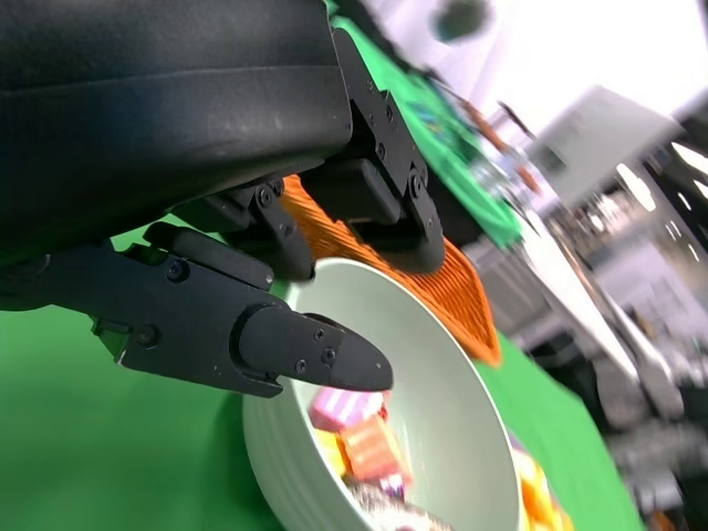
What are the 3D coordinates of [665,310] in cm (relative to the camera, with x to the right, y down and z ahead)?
(415.7, 60.5, 586.0)

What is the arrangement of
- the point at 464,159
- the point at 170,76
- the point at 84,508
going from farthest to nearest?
1. the point at 464,159
2. the point at 84,508
3. the point at 170,76

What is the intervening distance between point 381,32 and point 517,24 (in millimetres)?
955

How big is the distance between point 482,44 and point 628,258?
468.3 cm

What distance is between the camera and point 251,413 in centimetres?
22.3

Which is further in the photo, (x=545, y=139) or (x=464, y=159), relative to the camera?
(x=545, y=139)

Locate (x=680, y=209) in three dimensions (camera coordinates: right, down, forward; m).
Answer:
(3.927, -0.694, 5.263)

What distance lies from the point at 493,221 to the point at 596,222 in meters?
4.861

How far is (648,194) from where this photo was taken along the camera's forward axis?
17.283 ft

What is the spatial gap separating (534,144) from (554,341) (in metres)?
0.782

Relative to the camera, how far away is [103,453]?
0.207 metres

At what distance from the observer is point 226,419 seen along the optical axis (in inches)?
10.48

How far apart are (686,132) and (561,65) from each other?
13.808 feet

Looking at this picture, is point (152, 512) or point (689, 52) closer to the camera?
point (152, 512)

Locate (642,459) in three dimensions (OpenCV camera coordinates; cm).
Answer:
(156.1, 107.7, 237.9)

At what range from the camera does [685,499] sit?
7.132 feet

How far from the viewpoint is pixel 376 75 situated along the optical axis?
93.6 cm

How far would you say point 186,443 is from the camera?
0.239 metres

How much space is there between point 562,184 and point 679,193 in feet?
16.690

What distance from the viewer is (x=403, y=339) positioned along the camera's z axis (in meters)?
0.373

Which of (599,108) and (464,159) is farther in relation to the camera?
(599,108)

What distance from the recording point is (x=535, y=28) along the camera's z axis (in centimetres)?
183.6

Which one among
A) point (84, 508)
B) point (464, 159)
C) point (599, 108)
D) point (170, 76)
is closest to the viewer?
point (170, 76)
